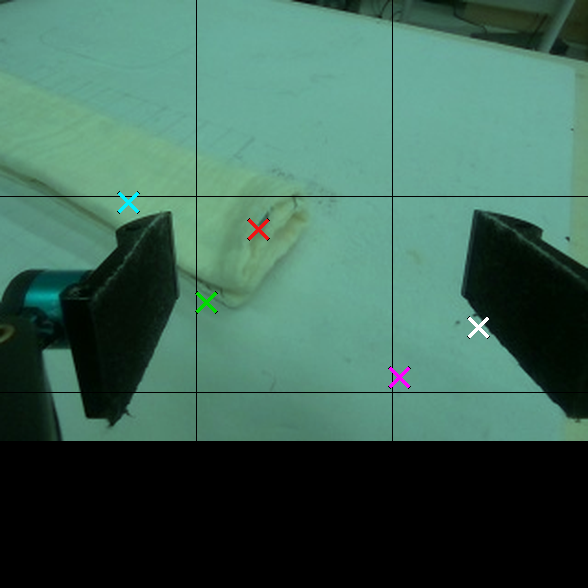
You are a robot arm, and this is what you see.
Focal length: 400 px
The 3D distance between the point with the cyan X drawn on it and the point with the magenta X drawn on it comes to 152 mm.
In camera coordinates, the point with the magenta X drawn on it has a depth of 163 mm.
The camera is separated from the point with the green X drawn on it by 182 mm.
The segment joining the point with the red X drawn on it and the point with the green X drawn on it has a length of 41 mm.
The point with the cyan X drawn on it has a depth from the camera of 201 mm.
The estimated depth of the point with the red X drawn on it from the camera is 184 mm.
